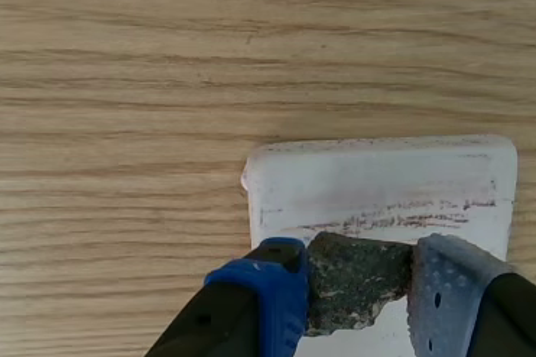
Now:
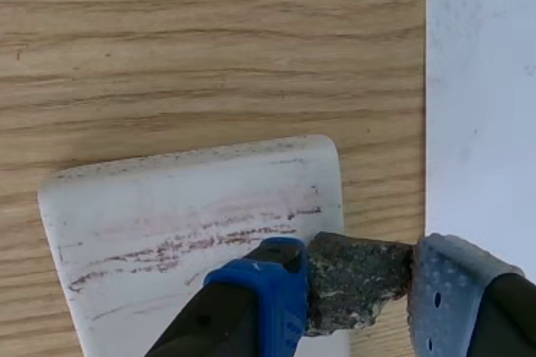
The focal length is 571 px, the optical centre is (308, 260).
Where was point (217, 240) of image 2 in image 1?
[397, 221]
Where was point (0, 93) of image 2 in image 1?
[227, 71]
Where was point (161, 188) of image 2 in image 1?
[358, 168]
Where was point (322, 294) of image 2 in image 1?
moved
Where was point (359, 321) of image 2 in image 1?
on the gripper
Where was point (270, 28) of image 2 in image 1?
[469, 33]
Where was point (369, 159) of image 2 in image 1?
out of view
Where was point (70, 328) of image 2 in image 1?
hidden
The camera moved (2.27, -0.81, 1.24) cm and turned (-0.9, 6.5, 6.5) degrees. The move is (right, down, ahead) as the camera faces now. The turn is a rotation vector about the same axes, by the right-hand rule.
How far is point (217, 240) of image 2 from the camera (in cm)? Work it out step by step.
Match in image 1: (397, 221)
Lens distortion: small
Corrected for the turn = (397, 221) rotated by (0.9, -6.5, -6.5) degrees = (326, 206)
Parallax in x = 326 − 217 = 109 px
Pixels from centre = 326 − 308 = 18 px
Depth = (focal length × move right − pixels from centre × move ahead) / parallax = (571 × 2.27 − 18 × 1.24) / 109 = (1296.17 − 22.32) / 109 = 1273.85 / 109 = 11.7 cm
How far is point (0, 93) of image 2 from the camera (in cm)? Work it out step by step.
Match in image 1: (227, 71)
Lens distortion: small
Corrected for the turn = (227, 71) rotated by (0.9, -6.5, -6.5) degrees = (137, 71)
Parallax in x = 137 − 0 = 137 px
Pixels from centre = 137 − 308 = -171 px
Depth = (focal length × move right − pixels from centre × move ahead) / parallax = (571 × 2.27 − (-171) × 1.24) / 137 = (1296.17 − (-212.04)) / 137 = 1508.21 / 137 = 11.0 cm
